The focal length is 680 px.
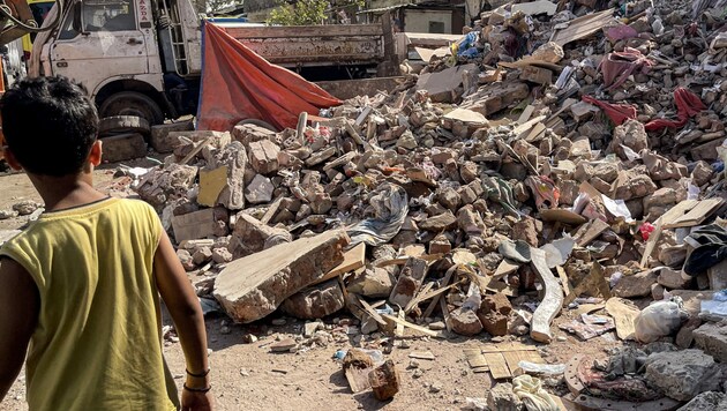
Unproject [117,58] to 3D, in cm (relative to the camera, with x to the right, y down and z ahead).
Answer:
(-394, -235, 1083)

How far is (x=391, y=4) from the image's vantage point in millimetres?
22141

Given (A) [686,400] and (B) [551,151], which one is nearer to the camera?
(A) [686,400]

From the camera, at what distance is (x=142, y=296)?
1.68 metres

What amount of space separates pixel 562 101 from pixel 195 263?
5093 millimetres

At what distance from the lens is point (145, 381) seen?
169 centimetres

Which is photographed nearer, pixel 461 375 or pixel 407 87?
pixel 461 375

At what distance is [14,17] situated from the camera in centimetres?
744

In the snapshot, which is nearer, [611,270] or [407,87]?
[611,270]

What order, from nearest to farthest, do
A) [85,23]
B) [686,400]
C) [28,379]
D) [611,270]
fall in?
[28,379]
[686,400]
[611,270]
[85,23]

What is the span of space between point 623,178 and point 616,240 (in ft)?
3.21

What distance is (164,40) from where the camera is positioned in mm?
11250

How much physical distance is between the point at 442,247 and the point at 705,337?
2105mm

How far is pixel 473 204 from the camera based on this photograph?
5902 millimetres

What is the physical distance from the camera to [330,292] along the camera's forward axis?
15.9 feet

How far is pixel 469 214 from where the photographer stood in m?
5.62

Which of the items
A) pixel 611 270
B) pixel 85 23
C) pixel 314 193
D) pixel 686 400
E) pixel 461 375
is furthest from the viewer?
pixel 85 23

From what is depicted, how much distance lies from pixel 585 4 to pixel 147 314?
1028cm

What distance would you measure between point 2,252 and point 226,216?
5.36 meters

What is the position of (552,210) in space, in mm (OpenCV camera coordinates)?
(1642, 45, 5898)

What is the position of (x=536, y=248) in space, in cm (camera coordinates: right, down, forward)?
(138, 35, 541)

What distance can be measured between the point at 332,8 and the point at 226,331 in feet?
60.7

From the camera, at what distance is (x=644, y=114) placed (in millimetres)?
7887
